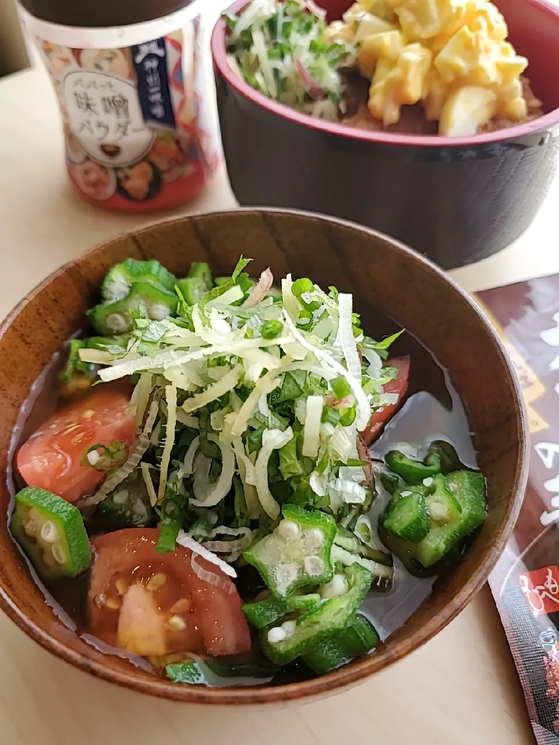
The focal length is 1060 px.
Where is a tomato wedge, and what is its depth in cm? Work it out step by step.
Position in the image: (161, 600)
Opposite edges: (92, 568), (250, 641)
Apparent size = √((250 - 92)² + (641 - 568)²) = 174 px
Physical size ≈ 3.9 cm
Distance = focal length × physical size / apparent size = 1060 × 3.9 / 174 = 23.8 cm
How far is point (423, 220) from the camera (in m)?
0.298
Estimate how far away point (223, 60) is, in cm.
30.7
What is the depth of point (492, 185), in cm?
28.9
